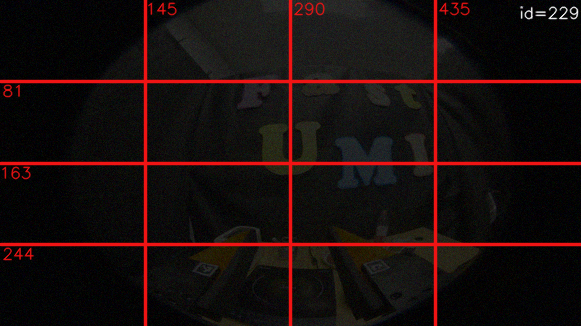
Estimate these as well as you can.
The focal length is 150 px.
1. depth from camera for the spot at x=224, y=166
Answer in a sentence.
In camera coordinates, the spot at x=224, y=166 has a depth of 85.4 centimeters.
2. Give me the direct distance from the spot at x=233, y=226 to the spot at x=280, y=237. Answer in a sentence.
The estimated distance from the spot at x=280, y=237 to the spot at x=233, y=226 is 30.1 centimeters.
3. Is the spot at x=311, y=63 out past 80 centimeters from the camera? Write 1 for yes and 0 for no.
1
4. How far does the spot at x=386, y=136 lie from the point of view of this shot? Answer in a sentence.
The spot at x=386, y=136 appears at a camera distance of 78.0 centimeters.
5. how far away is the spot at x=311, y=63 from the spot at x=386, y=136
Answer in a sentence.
The distance from the spot at x=386, y=136 to the spot at x=311, y=63 is 199.9 centimeters.
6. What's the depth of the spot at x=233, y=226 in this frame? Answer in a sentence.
The estimated depth of the spot at x=233, y=226 from the camera is 79.4 centimeters.
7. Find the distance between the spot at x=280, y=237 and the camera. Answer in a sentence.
The range from the camera to the spot at x=280, y=237 is 76.6 centimeters.
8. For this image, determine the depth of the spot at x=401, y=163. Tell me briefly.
The depth of the spot at x=401, y=163 is 73.3 centimeters.
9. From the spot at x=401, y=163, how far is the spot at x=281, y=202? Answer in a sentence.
The real-world distance between the spot at x=401, y=163 and the spot at x=281, y=202 is approximately 78.1 centimeters.
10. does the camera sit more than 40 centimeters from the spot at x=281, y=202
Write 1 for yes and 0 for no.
1
